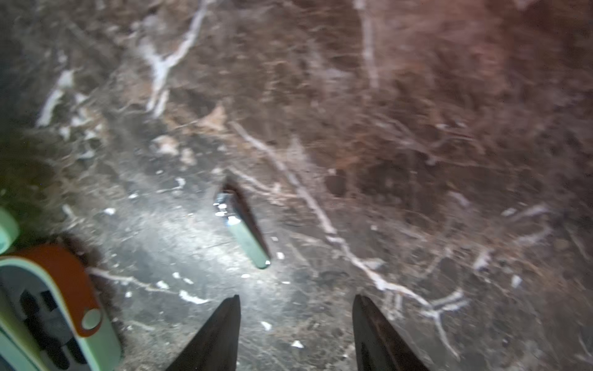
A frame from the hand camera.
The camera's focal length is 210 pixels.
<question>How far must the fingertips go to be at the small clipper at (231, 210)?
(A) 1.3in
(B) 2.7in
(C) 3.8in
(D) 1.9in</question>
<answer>(B) 2.7in</answer>
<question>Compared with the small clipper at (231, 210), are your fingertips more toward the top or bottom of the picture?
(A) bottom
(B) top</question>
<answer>(A) bottom</answer>
